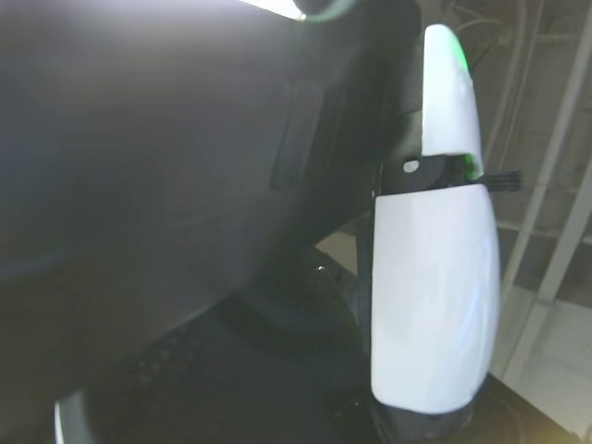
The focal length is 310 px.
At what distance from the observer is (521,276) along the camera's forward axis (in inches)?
89.51

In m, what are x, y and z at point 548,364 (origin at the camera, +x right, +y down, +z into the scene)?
(1.952, 0.968, 2.404)

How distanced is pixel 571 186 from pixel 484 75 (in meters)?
0.88

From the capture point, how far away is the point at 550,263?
2091 millimetres

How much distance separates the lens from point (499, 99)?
1.95 m

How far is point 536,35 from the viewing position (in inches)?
67.65

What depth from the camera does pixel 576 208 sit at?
6.111 ft

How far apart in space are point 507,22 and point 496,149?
74.9cm

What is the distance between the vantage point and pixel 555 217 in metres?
1.98

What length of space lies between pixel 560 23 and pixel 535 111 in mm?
477

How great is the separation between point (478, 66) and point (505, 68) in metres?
0.16

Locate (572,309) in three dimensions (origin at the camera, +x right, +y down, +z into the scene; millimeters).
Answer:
(1966, 481, 2210)

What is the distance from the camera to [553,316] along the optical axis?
2.30 meters

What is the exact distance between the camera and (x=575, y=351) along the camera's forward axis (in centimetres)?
226.1

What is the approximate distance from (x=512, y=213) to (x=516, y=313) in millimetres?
833

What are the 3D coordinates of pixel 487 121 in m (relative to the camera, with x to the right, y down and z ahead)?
(1.221, -0.825, 2.043)

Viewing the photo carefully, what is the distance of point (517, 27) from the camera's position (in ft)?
5.65
